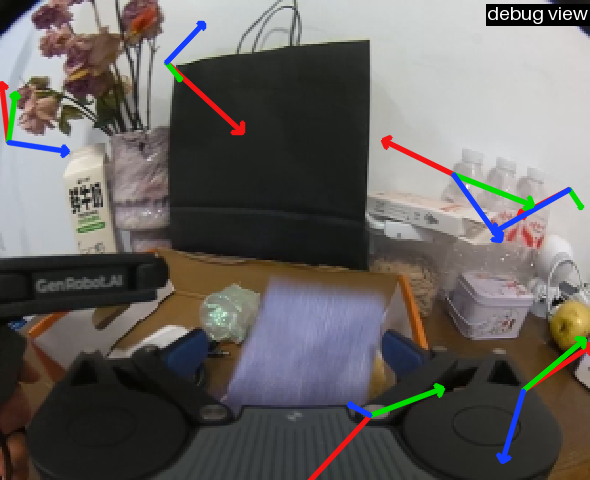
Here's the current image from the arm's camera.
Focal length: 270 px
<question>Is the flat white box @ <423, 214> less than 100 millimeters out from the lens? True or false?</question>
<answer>False</answer>
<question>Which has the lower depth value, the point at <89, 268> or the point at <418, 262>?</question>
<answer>The point at <89, 268></answer>
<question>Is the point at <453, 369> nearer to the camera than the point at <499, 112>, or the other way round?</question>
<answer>The point at <453, 369></answer>
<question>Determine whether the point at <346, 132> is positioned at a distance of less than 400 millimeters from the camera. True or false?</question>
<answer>True</answer>
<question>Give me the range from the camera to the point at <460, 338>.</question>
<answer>Around 288 millimeters</answer>
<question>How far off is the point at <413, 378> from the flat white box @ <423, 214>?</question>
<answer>Around 233 millimeters</answer>
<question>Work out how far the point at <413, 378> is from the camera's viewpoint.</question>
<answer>Around 69 millimeters</answer>
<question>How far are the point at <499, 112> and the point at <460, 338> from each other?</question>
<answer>Around 338 millimeters</answer>
